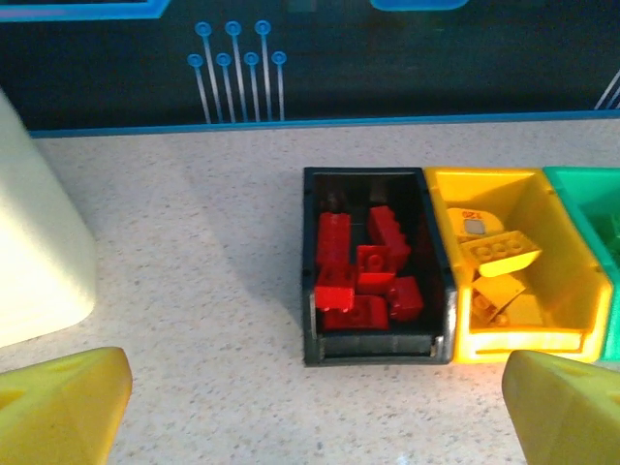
Q: Find a black bin. Give the pixel, then the depth in cm.
A: (378, 347), 30 cm
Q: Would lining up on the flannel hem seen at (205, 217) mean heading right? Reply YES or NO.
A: I can't spot any flannel hem.
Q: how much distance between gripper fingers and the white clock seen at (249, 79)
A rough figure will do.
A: I don't see a white clock.
Q: At which pixel can you see any red legos, and how far away, in cm?
A: (363, 276), 34 cm
